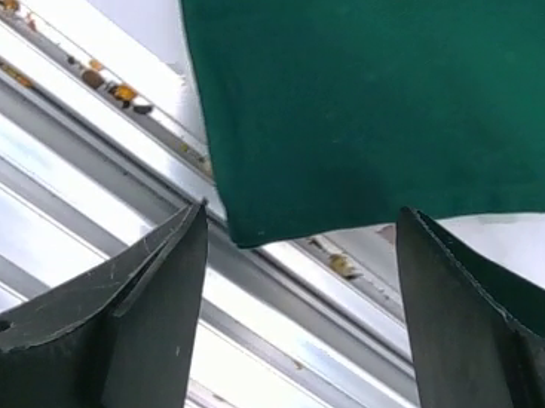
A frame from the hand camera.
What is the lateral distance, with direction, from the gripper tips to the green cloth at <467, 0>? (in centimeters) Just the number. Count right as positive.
4.1
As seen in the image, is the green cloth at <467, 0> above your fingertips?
yes
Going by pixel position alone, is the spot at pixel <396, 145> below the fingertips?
no
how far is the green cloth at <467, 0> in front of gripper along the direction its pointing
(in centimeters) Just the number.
4.0
